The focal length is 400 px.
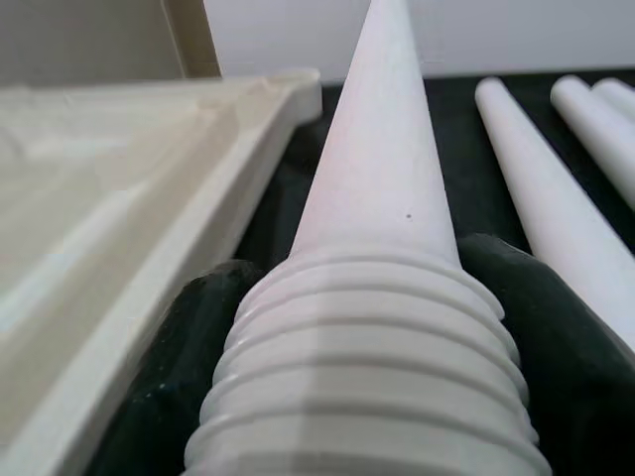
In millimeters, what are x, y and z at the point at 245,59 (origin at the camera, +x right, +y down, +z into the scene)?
(-83, -200, 464)

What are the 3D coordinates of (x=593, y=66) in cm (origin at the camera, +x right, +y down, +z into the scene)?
(27.3, -16.4, 39.6)

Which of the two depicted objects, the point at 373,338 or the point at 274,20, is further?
the point at 274,20

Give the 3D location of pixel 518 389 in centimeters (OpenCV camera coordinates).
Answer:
(3.2, 2.5, 6.3)

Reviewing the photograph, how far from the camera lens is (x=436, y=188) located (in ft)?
0.286

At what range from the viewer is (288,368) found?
0.199 feet

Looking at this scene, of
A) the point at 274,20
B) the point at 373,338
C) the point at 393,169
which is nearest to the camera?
the point at 373,338

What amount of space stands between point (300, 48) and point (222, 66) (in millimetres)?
98

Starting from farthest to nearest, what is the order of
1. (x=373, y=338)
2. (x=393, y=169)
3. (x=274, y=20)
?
1. (x=274, y=20)
2. (x=393, y=169)
3. (x=373, y=338)

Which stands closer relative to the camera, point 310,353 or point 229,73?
point 310,353

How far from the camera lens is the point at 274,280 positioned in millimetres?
65

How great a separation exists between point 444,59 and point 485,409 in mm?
431

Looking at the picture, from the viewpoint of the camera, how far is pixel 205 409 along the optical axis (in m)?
0.063

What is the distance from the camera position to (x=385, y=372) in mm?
58

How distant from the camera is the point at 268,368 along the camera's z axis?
2.44 inches

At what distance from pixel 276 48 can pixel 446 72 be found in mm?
189

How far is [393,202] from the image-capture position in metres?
0.078

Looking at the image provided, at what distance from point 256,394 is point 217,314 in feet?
0.049

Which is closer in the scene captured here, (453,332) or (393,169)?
(453,332)

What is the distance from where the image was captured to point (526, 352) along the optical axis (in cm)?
6.3

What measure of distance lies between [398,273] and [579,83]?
35.3 cm

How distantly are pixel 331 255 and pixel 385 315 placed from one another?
0.012 m

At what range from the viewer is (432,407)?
5.6 centimetres
